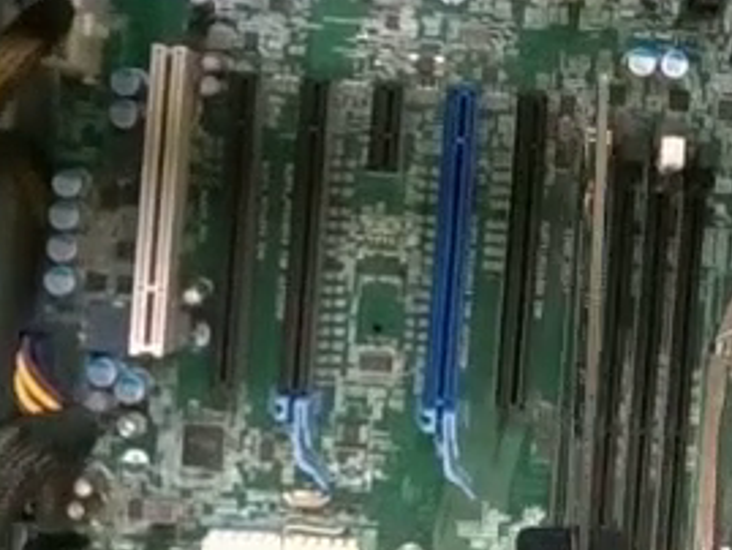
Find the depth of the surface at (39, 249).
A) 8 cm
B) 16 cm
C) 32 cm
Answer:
C)
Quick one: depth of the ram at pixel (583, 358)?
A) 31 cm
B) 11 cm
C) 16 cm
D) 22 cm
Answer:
A)
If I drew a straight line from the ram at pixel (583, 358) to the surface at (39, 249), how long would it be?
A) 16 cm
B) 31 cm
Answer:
A)
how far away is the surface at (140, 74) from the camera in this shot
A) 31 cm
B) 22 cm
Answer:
A)
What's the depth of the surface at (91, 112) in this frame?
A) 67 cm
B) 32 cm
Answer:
B)
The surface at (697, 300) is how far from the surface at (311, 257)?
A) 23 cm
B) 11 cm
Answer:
B)
